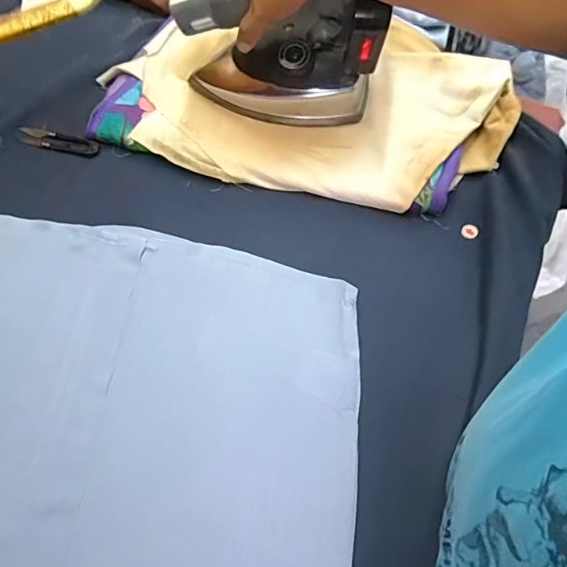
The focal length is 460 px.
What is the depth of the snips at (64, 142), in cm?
51.9
